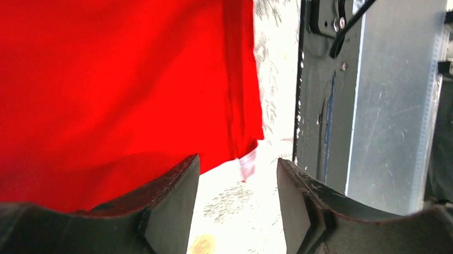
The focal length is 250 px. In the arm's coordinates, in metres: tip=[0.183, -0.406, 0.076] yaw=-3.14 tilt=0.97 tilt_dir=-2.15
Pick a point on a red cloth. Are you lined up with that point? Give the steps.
Red cloth: at (129, 95)
Where the gripper would land if lowered vertically: (198, 152)
Error right in the image ~ -0.049 m
Error up in the image ~ 0.042 m
Image right, in the arm's axes = (cos(yaw), sin(yaw)) = (cos(-3.14), sin(-3.14)) = (-1.000, -0.002)
Image up, in the arm's axes = (-sin(yaw), cos(yaw)) = (0.002, -1.000)
Move = error right * image right + error up * image up = -0.049 * (-1.000, -0.002) + 0.042 * (0.002, -1.000) = (0.049, -0.042) m
Target = tip + move = (0.183, -0.406) + (0.049, -0.042) = (0.232, -0.448) m
Distance to move = sqrt(0.049**2 + (-0.042)**2) = 0.065 m
Lined up (within 0.02 m)? 0.065 >= 0.02, so no
